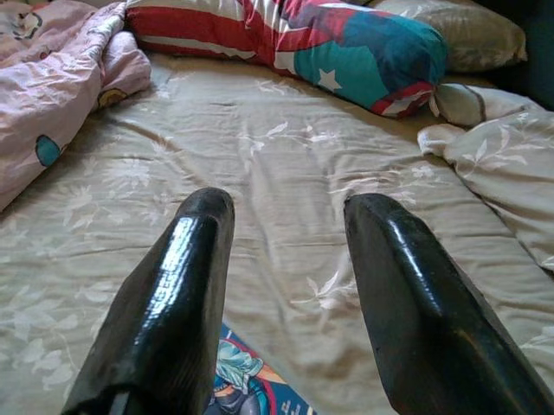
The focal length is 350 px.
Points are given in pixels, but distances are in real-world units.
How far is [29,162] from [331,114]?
592mm

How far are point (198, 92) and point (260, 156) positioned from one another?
280 millimetres

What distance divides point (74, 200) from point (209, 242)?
56.0cm

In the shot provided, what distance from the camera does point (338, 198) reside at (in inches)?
23.60

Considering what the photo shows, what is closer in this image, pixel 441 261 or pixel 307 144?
pixel 441 261

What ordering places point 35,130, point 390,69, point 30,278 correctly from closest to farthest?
point 30,278 < point 35,130 < point 390,69

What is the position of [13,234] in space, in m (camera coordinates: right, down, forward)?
(-0.362, 0.037, 0.479)

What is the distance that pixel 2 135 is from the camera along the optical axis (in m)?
0.511

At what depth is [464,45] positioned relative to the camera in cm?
88.6

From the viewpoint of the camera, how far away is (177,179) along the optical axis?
23.52 inches

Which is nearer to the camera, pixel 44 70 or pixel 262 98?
pixel 44 70

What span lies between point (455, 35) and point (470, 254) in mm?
646

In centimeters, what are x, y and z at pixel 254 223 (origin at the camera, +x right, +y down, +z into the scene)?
(-2.9, 2.4, 53.7)

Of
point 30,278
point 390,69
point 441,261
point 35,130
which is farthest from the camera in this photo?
point 390,69

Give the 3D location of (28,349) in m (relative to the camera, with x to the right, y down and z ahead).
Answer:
(-0.262, 0.151, 0.369)

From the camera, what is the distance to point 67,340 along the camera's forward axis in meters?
0.379

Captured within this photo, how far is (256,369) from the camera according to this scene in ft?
1.170

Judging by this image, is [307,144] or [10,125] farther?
[307,144]

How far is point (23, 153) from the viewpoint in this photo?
1.736 ft

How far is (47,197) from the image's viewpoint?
0.539 meters

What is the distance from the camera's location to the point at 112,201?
1.785 feet

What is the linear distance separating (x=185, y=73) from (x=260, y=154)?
0.386m

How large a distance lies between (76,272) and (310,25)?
697mm
